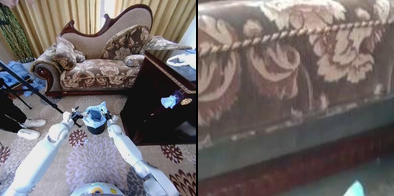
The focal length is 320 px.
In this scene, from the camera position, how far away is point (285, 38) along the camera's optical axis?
0.78 m

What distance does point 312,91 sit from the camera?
0.82m

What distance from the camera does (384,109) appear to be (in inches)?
42.44

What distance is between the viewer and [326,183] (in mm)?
1120

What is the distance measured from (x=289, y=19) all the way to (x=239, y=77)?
0.17 m

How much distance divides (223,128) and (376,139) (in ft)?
1.89

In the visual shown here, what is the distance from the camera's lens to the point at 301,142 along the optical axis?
0.94 meters

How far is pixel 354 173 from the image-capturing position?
3.888ft

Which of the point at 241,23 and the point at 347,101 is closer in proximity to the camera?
the point at 241,23

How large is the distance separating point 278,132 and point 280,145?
0.104 feet

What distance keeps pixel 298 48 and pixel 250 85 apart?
140 mm

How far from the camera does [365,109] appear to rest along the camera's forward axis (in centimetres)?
103.5

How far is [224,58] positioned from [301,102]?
0.21 meters

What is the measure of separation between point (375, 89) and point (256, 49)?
1.202 ft

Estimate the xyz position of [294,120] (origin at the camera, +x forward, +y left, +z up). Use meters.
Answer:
(0.805, 0.004, -0.044)

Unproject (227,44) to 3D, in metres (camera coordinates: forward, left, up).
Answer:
(0.717, 0.154, 0.088)

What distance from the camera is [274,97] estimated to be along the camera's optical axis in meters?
0.77

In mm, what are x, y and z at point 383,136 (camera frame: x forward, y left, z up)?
(1101, -304, -101)

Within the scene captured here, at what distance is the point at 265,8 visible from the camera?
812 mm

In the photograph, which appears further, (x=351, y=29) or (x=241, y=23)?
(x=351, y=29)
